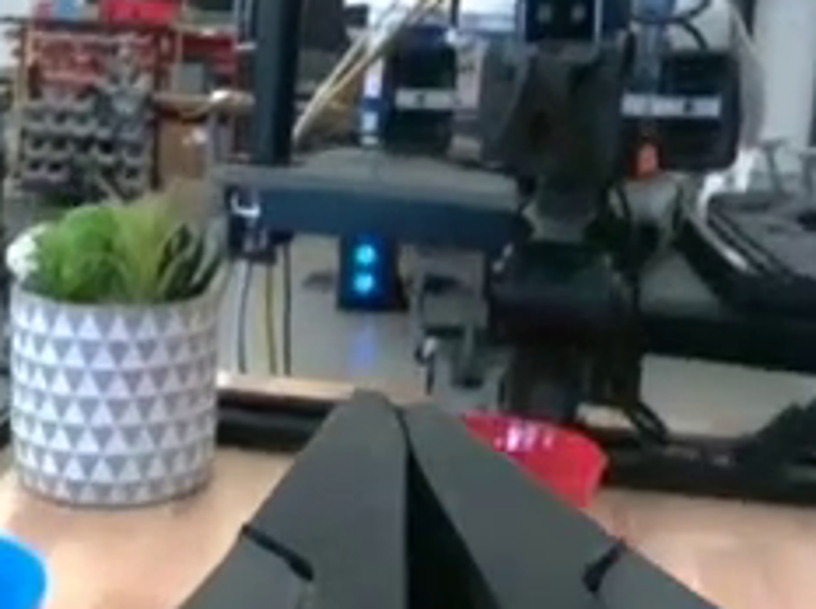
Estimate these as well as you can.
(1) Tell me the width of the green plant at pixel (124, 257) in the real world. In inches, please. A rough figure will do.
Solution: 2 inches
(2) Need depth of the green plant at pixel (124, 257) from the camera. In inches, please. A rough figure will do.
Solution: 25 inches
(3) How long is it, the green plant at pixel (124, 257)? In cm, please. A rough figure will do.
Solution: 10 centimeters
